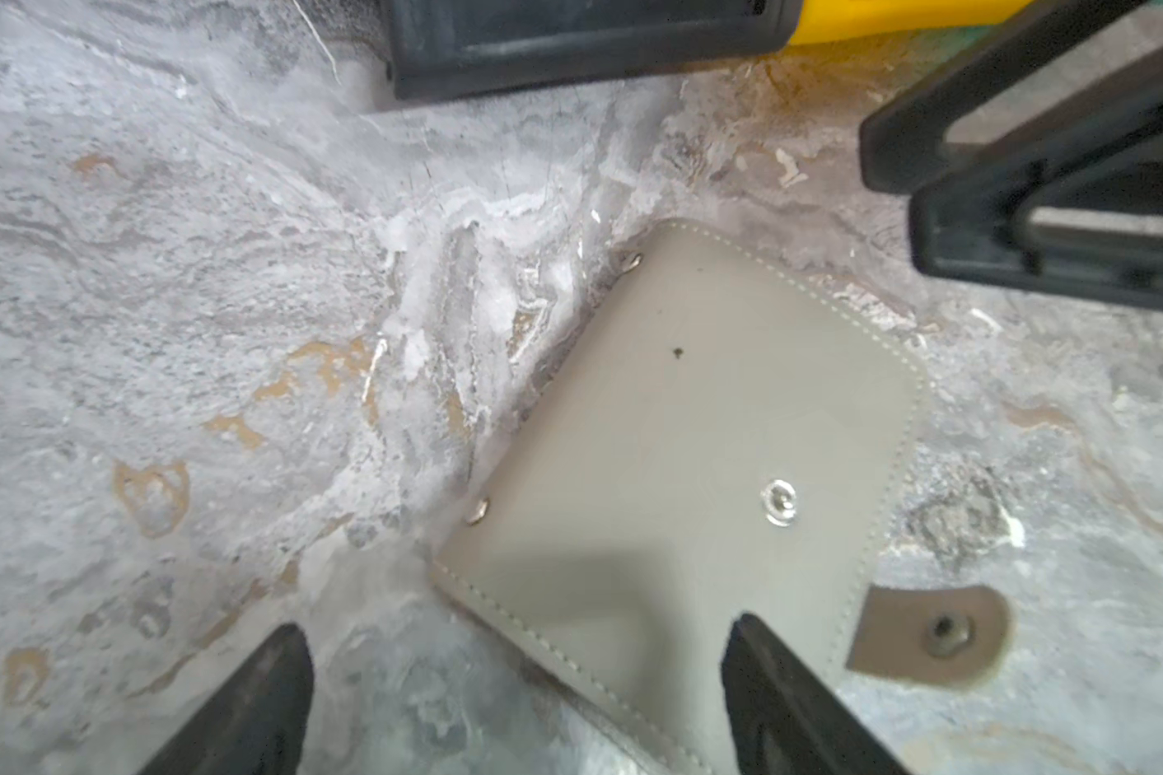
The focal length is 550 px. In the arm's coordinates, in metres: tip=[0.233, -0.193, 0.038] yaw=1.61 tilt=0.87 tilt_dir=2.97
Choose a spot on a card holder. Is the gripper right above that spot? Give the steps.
Card holder: at (683, 441)
Going straight down, the gripper lands at: (477, 638)
Gap right in the image ≈ 0.039 m
Gap up in the image ≈ 0.036 m
Image right, in the arm's axes = (cos(yaw), sin(yaw)) = (cos(1.61), sin(1.61)) = (-0.039, 0.999)
Image up, in the arm's axes = (-sin(yaw), cos(yaw)) = (-0.999, -0.039)
Move = gap right × image right + gap up × image up = 0.039 × (-0.039, 0.999) + 0.036 × (-0.999, -0.039) = (-0.037, 0.038) m
Target = tip + move = (0.233, -0.193) + (-0.037, 0.038) = (0.196, -0.155) m
Distance to move = √((-0.037)² + 0.038²) = 0.053 m
Lined up (within 0.02 m)? 0.053 ≥ 0.02, so no
